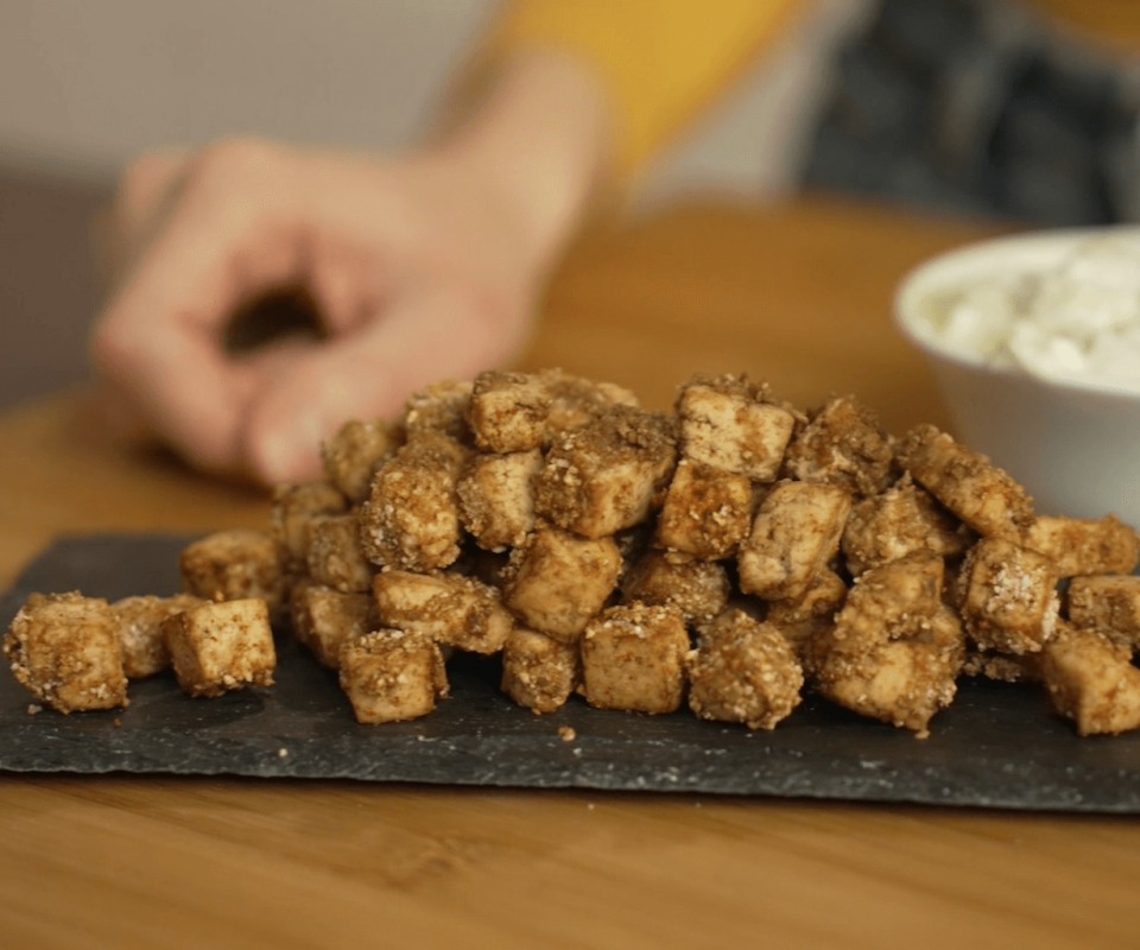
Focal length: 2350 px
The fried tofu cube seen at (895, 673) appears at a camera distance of 13 in.
